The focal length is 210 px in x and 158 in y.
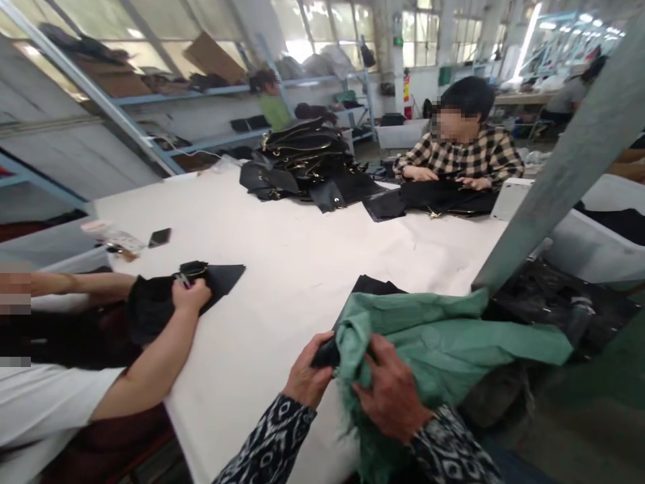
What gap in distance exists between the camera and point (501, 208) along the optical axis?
0.934 feet

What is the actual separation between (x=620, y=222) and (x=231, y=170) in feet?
8.789

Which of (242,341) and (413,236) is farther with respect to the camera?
(413,236)

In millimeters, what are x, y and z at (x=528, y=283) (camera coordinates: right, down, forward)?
(672, 178, 537)

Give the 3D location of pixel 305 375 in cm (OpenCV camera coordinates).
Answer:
(-2.1, 25.7, 31.2)

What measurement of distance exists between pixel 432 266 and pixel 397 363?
1.291 feet

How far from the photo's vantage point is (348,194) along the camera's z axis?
1036 millimetres

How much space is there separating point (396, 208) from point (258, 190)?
0.874 m

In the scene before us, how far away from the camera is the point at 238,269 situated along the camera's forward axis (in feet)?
2.743

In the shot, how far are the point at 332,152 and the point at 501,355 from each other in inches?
42.74

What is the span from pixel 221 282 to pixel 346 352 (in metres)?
0.644

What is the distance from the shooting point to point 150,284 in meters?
0.748

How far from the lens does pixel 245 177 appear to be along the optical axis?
1356 mm

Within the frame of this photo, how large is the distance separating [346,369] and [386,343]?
0.287ft

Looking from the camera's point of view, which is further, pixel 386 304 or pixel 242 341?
pixel 242 341

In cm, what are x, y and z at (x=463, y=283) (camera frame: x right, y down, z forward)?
(38.1, 14.8, 48.9)

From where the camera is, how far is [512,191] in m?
0.249

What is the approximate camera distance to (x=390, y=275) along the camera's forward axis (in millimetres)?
578

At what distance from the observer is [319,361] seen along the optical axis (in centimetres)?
32.6

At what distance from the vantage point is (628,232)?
72.5 centimetres
